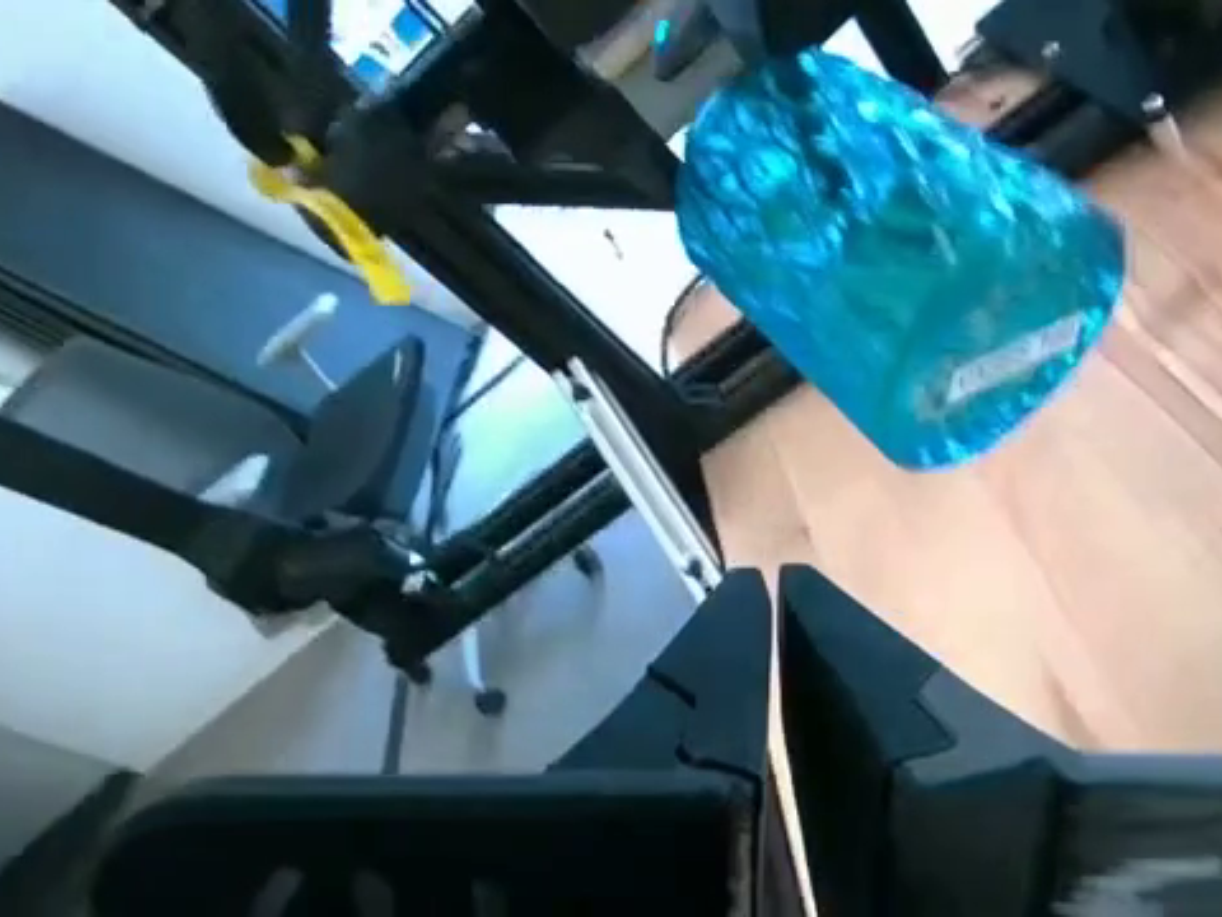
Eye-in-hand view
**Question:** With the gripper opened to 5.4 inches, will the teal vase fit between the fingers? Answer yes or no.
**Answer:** yes

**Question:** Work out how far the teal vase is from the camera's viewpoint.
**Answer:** 6.2 inches

